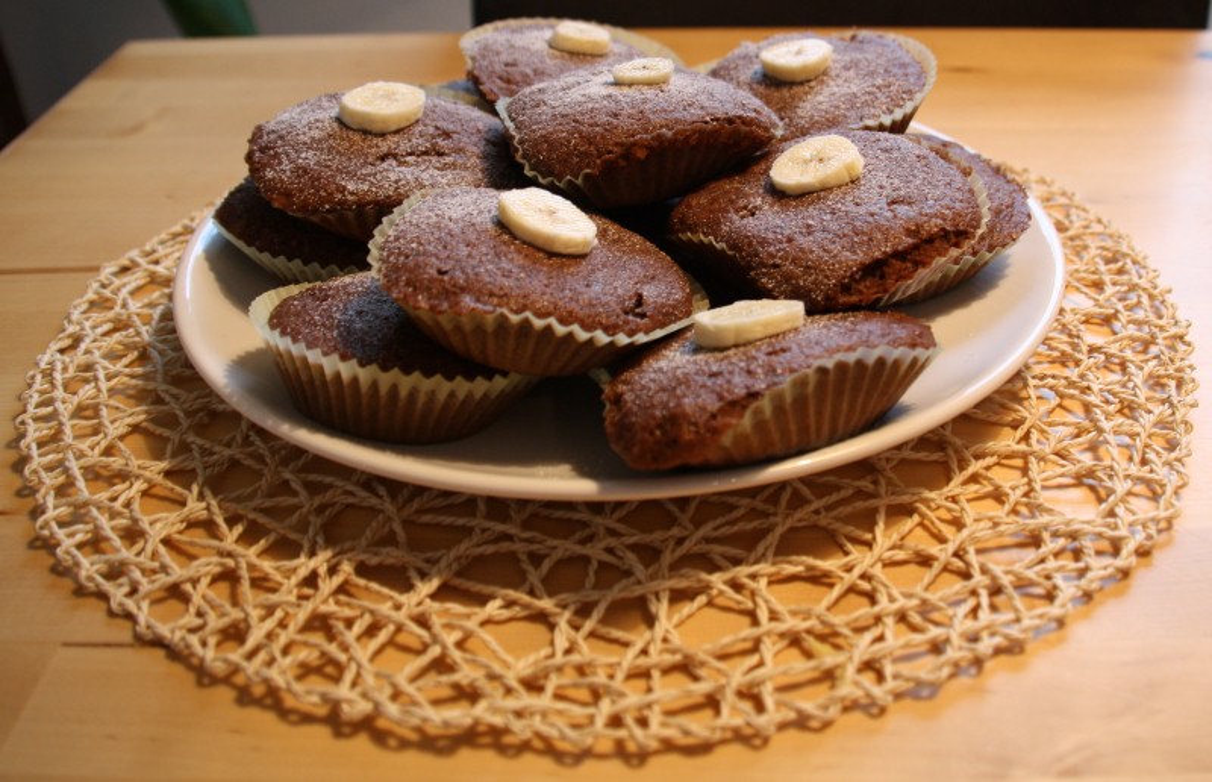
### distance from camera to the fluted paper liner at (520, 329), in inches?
Roughly 17.5 in.

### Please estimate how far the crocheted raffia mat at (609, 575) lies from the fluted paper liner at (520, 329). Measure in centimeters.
Roughly 7.0 cm.

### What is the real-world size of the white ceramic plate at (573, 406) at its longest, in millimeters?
Roughly 227 mm.

